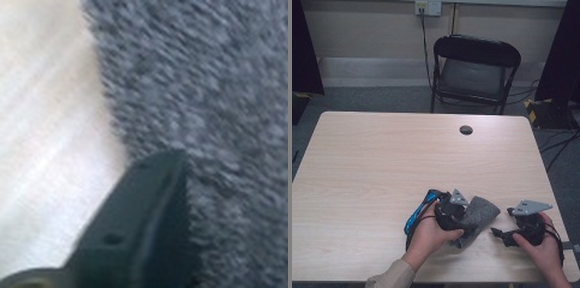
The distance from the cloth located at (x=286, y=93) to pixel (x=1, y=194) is 0.076 m.
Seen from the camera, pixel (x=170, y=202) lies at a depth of 0.083 m.
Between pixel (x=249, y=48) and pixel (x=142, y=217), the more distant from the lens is pixel (x=249, y=48).
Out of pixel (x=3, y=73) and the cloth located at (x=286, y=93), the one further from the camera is pixel (x=3, y=73).
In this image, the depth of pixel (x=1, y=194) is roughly 0.141 m.
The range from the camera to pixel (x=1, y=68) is 0.159 m.
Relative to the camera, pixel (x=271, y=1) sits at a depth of 0.116 m.
